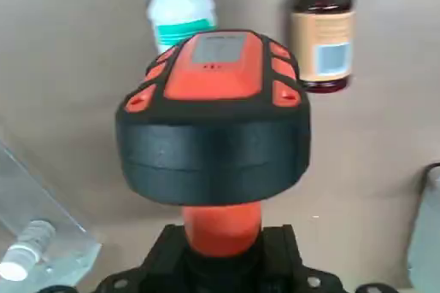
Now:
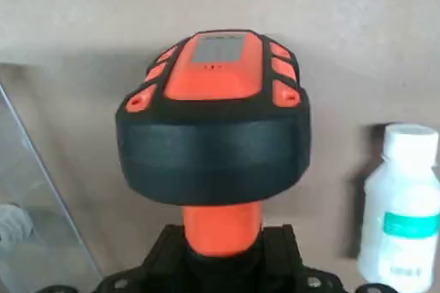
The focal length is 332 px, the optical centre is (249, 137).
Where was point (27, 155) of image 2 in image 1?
out of view
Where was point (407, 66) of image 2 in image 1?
out of view
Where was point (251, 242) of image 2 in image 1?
on the gripper
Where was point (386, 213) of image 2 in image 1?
[159, 25]
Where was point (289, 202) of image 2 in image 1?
[109, 38]
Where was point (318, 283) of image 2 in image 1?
on the gripper
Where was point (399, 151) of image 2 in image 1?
out of view
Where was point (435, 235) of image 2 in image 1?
hidden
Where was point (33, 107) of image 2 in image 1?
out of view
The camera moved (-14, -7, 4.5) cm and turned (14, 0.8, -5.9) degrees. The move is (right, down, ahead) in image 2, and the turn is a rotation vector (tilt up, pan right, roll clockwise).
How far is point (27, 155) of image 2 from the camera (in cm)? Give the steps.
Same point in image 1: out of view, so can't triangulate
Estimated depth ≈ 22.5 cm
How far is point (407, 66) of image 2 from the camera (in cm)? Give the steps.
Same point in image 1: out of view, so can't triangulate
Estimated depth ≈ 20.4 cm
